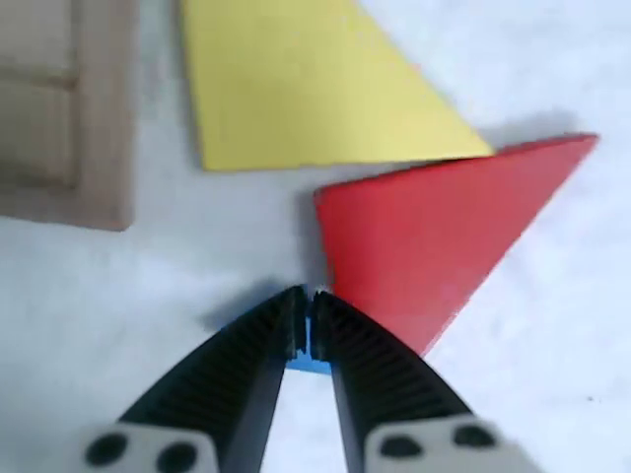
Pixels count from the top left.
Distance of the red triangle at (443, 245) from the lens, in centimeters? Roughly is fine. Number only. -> 12
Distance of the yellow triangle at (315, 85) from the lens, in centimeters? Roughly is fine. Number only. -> 10
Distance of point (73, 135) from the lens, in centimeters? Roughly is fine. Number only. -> 11
